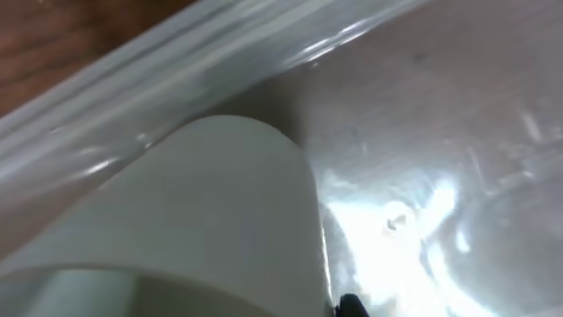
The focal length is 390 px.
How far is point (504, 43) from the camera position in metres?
0.14

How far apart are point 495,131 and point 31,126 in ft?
0.63

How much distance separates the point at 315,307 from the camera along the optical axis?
7.7 centimetres

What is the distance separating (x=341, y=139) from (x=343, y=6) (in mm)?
51

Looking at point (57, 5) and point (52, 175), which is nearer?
point (57, 5)

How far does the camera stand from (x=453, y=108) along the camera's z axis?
15.2 centimetres

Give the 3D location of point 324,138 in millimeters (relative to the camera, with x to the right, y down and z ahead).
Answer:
(18, -8, 161)

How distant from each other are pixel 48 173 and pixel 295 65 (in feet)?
0.39

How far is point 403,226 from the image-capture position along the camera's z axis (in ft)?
0.55

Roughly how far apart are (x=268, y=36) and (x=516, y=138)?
0.359ft

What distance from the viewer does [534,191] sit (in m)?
0.16

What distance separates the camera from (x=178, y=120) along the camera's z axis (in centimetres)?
16.5

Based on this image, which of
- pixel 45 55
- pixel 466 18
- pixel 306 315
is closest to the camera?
pixel 306 315

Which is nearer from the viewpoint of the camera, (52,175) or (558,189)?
(558,189)

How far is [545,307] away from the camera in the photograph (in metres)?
0.17

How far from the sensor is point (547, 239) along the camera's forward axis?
0.537ft

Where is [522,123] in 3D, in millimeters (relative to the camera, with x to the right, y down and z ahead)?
(99, -15, 151)
